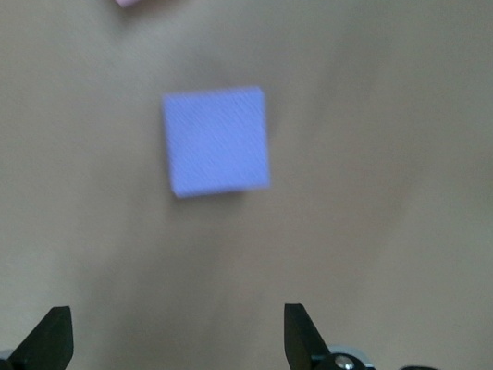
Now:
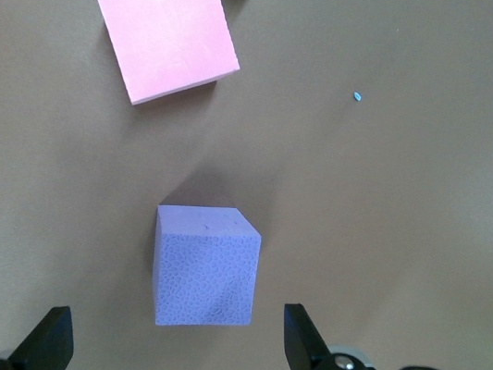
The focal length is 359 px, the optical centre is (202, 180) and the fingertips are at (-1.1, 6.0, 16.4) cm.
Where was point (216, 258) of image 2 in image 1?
[220, 114]
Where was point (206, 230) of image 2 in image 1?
[208, 92]
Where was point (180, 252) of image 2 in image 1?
[184, 113]
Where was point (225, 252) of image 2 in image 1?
[227, 108]
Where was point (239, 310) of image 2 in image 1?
[252, 167]
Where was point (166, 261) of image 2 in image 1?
[172, 124]
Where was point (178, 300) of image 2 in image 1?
[190, 163]
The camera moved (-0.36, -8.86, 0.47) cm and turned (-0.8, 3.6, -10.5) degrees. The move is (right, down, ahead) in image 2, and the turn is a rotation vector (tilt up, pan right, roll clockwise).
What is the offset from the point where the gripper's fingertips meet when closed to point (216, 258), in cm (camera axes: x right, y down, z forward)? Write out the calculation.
Match in image 1: (220, 114)
Lens distortion: small
Without the rotation = (220, 114) rotated by (0.8, -3.6, 10.5) degrees = (210, 111)
Parallax in y = 111 - 258 = -147 px
Pixels from centre = 111 - 180 = -69 px
Depth = (focal length * move down - pixels from centre * move ahead) / parallax = (359 * (-8.86) - (-69) * 0.47) / (-147) = (-3180.74 - (-32.43)) / (-147) = -3148.31 / (-147) = 21.4 cm
Right of the camera = (x - centre x) * depth / focal length = (216 - 202) * 21.4 / 359 = 0.8 cm
Down from the camera = (y - centre y) * depth / focal length = (258 - 180) * 21.4 / 359 = 4.6 cm
From the fingertips = (right, down, depth) - fingertips = (0.8, 4.6, 21.4) - (-1.1, 6.0, 16.4) = (1.9, -1.4, 5.0) cm
Between the fingers? no
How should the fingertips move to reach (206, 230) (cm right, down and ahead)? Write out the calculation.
Match in image 1: (208, 92)
Lens distortion: small
Without the rotation = (208, 92) rotated by (0.8, -3.6, 10.5) degrees = (202, 87)
Parallax in y = 87 - 230 = -143 px
Pixels from centre = 87 - 180 = -93 px
Depth = (focal length * move down - pixels from centre * move ahead) / parallax = (359 * (-8.86) - (-93) * 0.47) / (-143) = (-3180.74 - (-43.71)) / (-143) = -3137.03 / (-143) = 21.9 cm
Right of the camera = (x - centre x) * depth / focal length = (206 - 202) * 21.9 / 359 = 0.2 cm
Down from the camera = (y - centre y) * depth / focal length = (230 - 180) * 21.9 / 359 = 3.1 cm
From the fingertips = (right, down, depth) - fingertips = (0.2, 3.1, 21.9) - (-1.1, 6.0, 16.4) = (1.3, -2.9, 5.5) cm
Between the fingers? no
